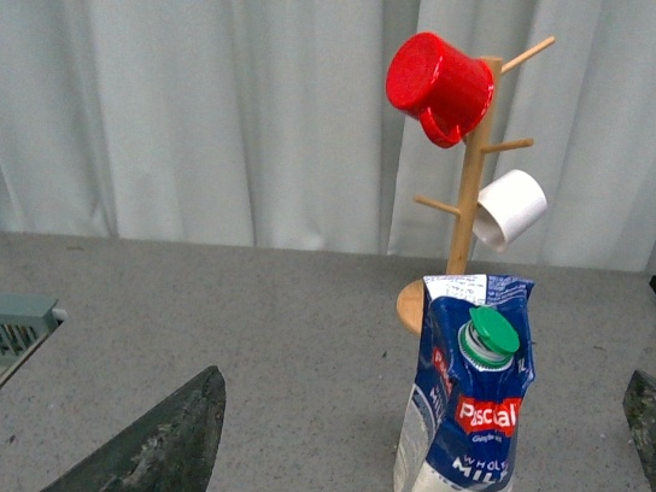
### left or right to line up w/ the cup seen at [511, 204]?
right

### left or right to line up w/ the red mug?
right

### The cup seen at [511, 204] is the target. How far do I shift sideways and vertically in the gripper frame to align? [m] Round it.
right 0.14; down 0.10

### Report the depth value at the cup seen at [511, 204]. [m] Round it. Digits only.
0.51

